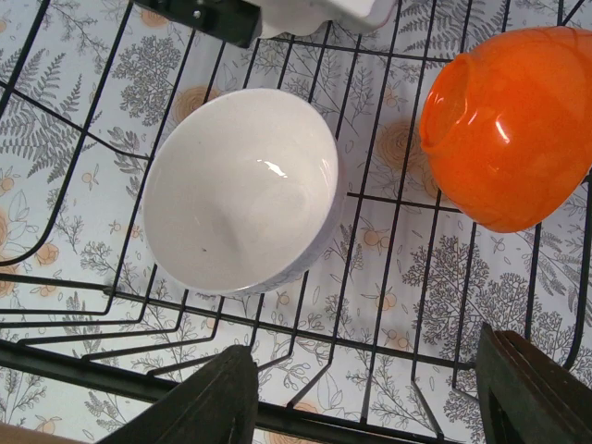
Q1. Relative to the orange bowl at (522,101), is the gripper on the right or the left in this photo?
[A] left
[B] right
A1. A

Q2. From the viewpoint of the camera, is the white bowl at (243,189) to the right or left of the orange bowl at (522,101)?
[A] left
[B] right
A2. A

Q3. Which direction in the image, down or up, should the orange bowl at (522,101) be moved toward the white bowl at (243,189)?
[A] down
[B] up
A3. A

